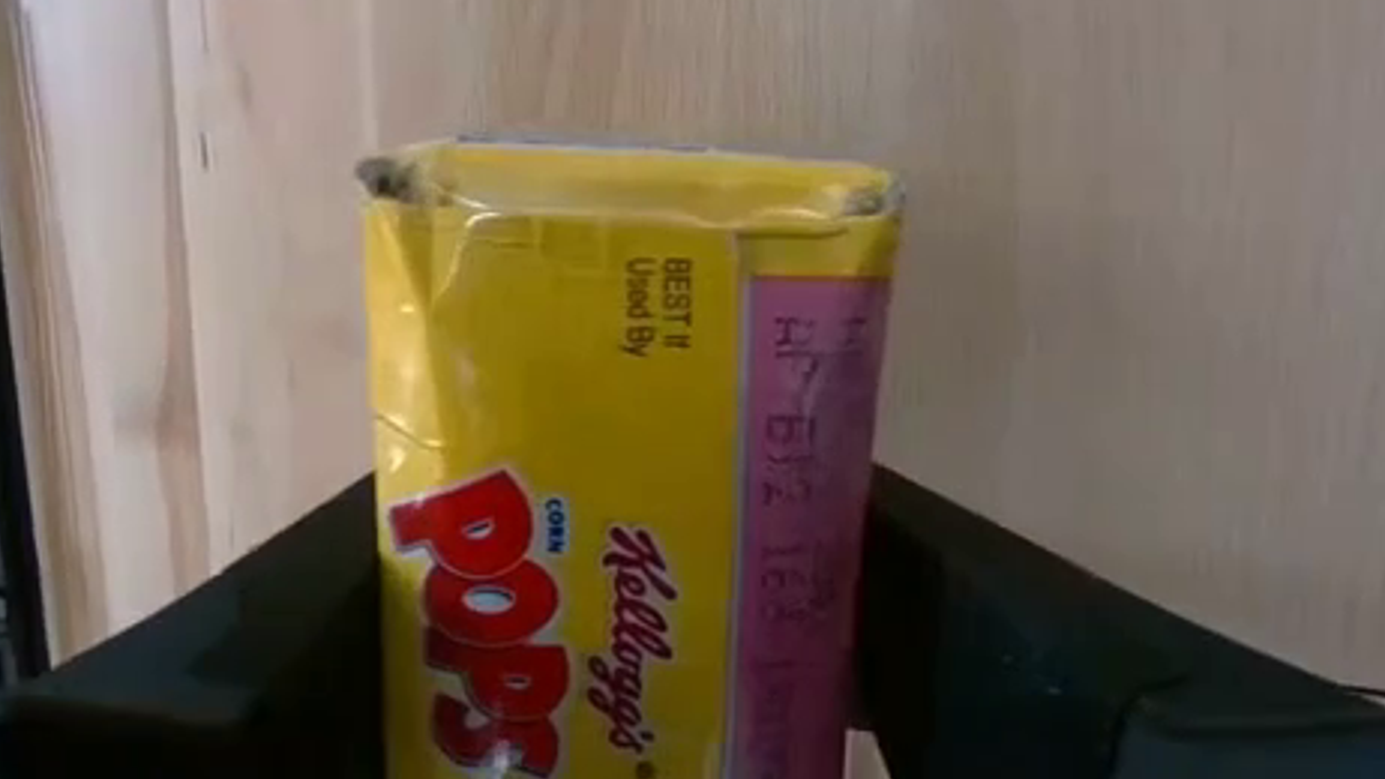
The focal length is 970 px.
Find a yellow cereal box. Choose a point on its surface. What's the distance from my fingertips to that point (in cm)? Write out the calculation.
Where the fingertips would meet: at (642, 501), depth ≈ 11.0 cm
Yellow cereal box: at (628, 292), depth ≈ 7.3 cm
Ahead = object depth − fingertip depth = 7.3 − 11.0 = -3.7 cm
Right of the fingertips ≈ -0.4 cm
Down from the fingertips ≈ -2.2 cm
Straight-line distance = √(ahead² + right² + down²) = √((-3.7)² + (-0.4)² + (-2.2)²) = 4.3 cm
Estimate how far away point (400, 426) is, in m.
0.078
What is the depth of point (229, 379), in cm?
40.4
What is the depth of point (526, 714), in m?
0.079
